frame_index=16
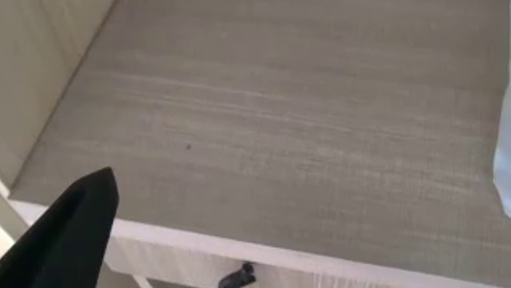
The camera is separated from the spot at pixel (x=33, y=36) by 36.8 cm.
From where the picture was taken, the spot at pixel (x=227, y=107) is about 39.1 cm away.
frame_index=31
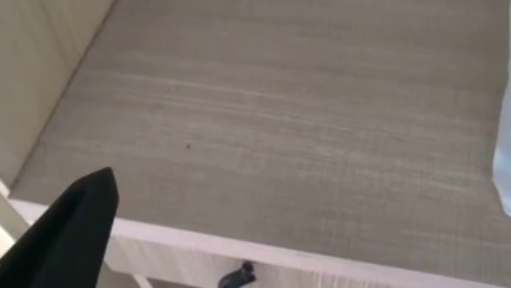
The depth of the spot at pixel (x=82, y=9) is 42.4 cm.
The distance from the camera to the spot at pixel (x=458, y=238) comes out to 31.9 cm.
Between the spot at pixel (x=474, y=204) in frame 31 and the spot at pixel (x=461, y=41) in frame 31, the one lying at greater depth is the spot at pixel (x=461, y=41) in frame 31.
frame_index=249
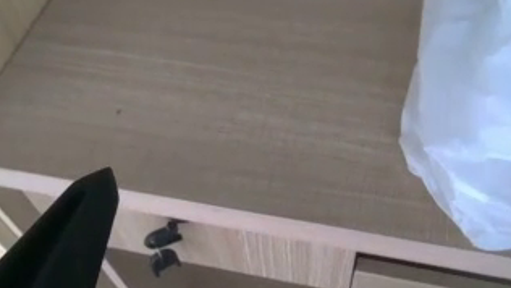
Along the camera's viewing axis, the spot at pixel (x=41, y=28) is 45.8 cm out.
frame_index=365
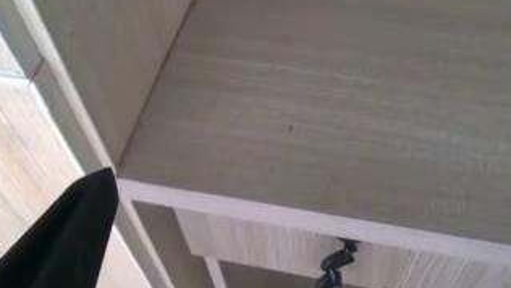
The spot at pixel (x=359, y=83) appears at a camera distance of 39.6 cm.
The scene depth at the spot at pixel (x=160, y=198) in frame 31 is 35.2 cm.
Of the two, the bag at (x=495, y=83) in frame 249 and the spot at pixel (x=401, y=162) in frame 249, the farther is the spot at pixel (x=401, y=162) in frame 249.
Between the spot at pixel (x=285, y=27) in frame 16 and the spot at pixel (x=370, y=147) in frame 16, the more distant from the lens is the spot at pixel (x=285, y=27) in frame 16.
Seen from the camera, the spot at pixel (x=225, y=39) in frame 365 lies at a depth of 43.2 cm.
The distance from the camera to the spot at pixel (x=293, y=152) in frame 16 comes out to 36.4 cm.
